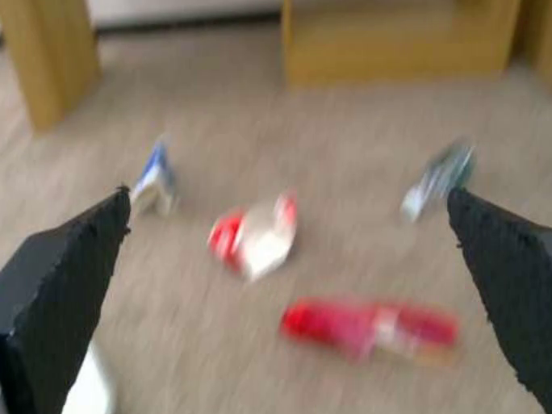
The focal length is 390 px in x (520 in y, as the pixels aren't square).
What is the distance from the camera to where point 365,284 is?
37.5 centimetres

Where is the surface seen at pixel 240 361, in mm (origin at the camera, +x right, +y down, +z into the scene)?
(-31, 99, 332)

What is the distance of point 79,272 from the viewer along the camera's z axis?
0.09m

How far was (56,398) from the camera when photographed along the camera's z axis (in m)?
0.08

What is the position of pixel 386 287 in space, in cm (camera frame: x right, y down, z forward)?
(10.5, 5.8, 37.7)

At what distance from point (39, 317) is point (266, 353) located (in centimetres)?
27.5

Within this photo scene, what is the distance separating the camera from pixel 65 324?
85mm

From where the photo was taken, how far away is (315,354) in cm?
33.0

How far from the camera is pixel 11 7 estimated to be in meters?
0.49

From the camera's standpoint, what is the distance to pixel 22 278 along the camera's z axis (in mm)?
82

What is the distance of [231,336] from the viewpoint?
347 millimetres

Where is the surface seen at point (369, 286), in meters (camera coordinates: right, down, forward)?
(0.088, 0.056, 0.375)

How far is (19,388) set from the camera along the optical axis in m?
0.07
